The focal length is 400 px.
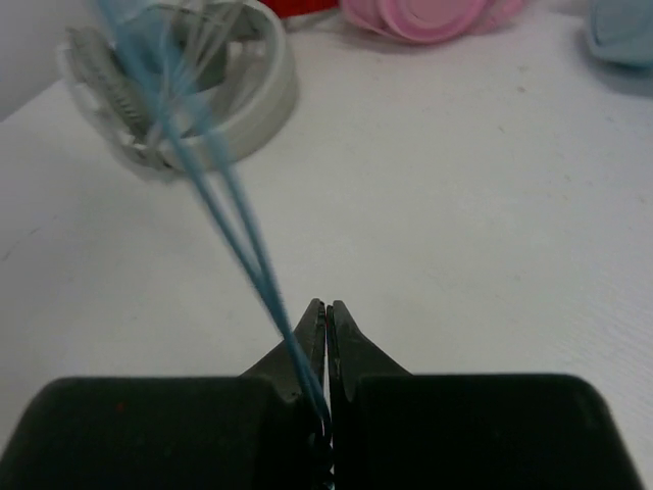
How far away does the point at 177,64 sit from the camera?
1.274 ft

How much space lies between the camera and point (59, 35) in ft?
2.042

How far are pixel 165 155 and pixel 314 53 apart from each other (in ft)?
0.662

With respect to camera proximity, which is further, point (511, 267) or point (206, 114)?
point (206, 114)

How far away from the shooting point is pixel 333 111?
36.4 cm

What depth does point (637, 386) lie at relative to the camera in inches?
7.52

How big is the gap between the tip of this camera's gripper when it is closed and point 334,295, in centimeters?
11.2

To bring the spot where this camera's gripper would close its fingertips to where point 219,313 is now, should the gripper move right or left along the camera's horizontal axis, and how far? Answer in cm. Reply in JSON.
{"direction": "left", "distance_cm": 7.4}

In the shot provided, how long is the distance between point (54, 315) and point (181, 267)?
4.31 inches

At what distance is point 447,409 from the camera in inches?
1.27

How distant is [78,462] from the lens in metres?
0.030

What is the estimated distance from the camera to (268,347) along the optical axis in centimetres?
25.1

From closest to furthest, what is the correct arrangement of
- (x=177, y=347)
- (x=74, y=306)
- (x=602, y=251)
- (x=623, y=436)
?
(x=623, y=436) → (x=602, y=251) → (x=177, y=347) → (x=74, y=306)

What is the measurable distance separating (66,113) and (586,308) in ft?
1.907

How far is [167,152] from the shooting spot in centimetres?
33.1

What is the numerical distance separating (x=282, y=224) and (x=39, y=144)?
36.5 cm

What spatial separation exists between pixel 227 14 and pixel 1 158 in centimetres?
32.8

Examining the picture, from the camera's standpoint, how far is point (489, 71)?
0.343m

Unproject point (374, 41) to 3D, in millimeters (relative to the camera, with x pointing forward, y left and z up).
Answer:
(411, -45, 213)

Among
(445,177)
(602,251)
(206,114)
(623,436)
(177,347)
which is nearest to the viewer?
(623,436)

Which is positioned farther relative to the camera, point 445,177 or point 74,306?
point 74,306

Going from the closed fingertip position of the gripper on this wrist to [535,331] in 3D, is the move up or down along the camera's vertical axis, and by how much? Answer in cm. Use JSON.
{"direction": "down", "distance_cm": 2.2}

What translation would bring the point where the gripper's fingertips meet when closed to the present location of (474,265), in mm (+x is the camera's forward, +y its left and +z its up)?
(98, -90, 12)

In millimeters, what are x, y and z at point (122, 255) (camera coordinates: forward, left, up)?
(330, 173, -7)

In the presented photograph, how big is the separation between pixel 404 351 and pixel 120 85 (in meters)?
0.323

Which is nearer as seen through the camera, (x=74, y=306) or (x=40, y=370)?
(x=40, y=370)

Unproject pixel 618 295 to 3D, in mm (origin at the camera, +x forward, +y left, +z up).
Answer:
(216, -156, -26)
